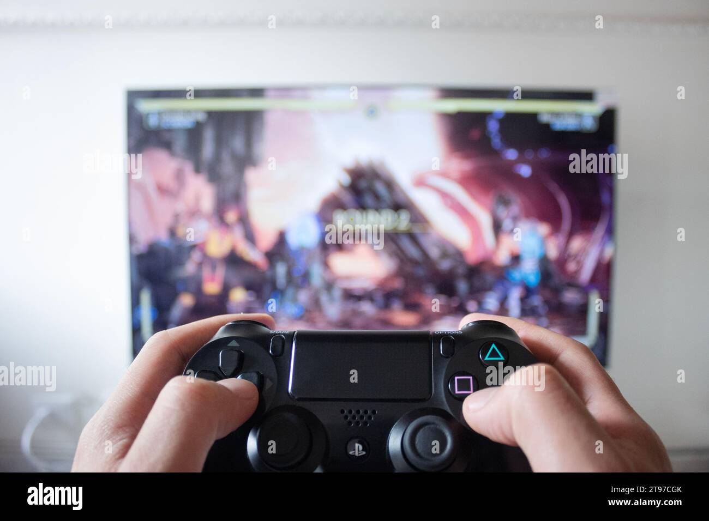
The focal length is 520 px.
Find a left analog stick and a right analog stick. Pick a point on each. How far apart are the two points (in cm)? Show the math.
Left analog stick: at (283, 441), depth ≈ 22.9 cm
Right analog stick: at (430, 443), depth ≈ 22.9 cm
Offset across the image ≈ 6.4 cm
Depth offset = 22.9 - 22.9 = 0.0 cm
Straight-line distance = sqrt(offset across the image^2 + depth offset^2) = sqrt(6.4^2 + 0.0^2) = 6.4 cm
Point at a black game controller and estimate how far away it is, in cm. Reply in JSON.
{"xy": [360, 397], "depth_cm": 24.0}
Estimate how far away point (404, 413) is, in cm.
23.9
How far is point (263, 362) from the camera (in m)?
0.246
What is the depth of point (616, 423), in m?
0.221
